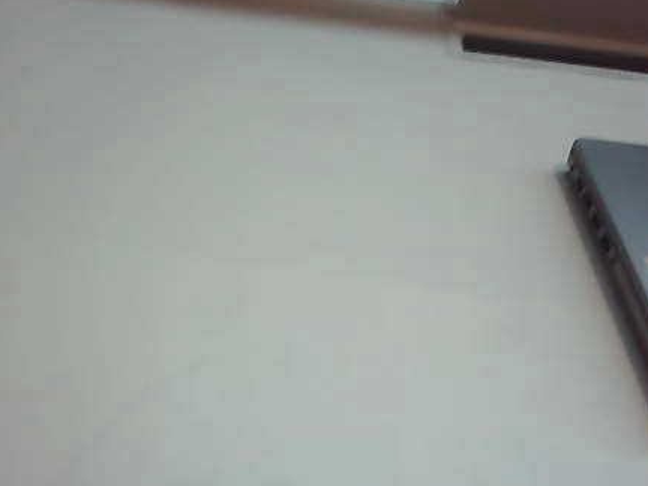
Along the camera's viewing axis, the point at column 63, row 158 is 402 millimeters out.
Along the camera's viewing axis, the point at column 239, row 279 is 329 millimeters out.
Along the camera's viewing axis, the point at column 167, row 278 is 324 millimeters out.
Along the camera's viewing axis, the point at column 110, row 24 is 589 millimeters out.
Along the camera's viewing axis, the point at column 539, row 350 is 312 millimeters out.
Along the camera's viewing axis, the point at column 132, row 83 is 499 millimeters out.
